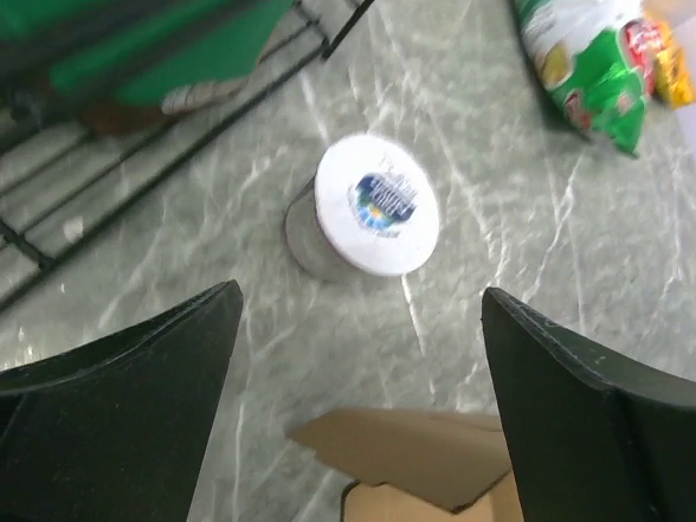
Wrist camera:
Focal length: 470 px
Pick the one farther from the gripper's fingertips: the green chip bag @ x=580, y=4 or the paper box @ x=419, y=465? the green chip bag
Is the direct distance between the yogurt cup and the gripper's fingertips over 0.04 m? yes
